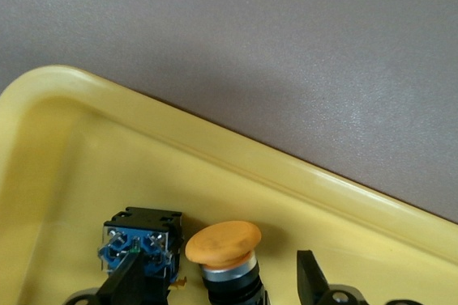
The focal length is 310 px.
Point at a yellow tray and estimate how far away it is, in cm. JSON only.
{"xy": [79, 147], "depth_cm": 17.6}
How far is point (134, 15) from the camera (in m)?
0.165
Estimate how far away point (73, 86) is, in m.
0.142
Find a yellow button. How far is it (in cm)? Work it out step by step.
Pixel: (221, 243)
Edges: (186, 244), (256, 244)
Size in the image = 256 - 186 = 70 px
Physical size ≈ 3.4 cm
Depth = focal length * physical size / size in the image = 310 * 3.4 / 70 = 15.1 cm
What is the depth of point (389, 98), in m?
0.161
